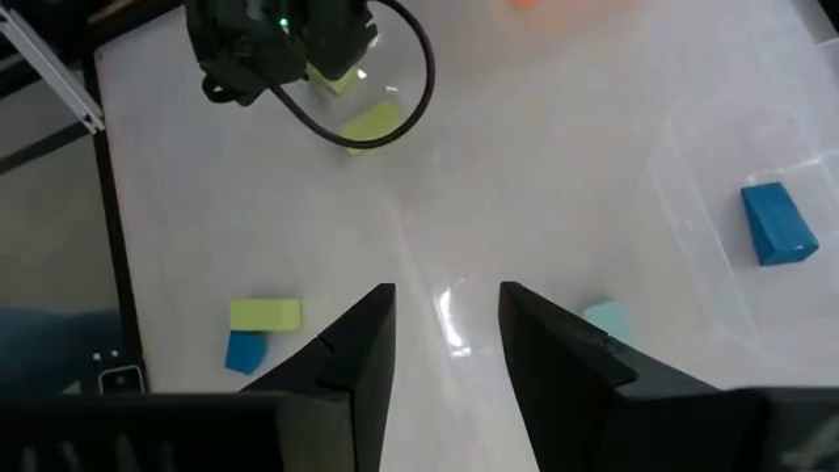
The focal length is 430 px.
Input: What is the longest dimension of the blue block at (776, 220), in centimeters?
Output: Around 6.5 centimetres
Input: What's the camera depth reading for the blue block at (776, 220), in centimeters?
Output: Around 33.0 centimetres
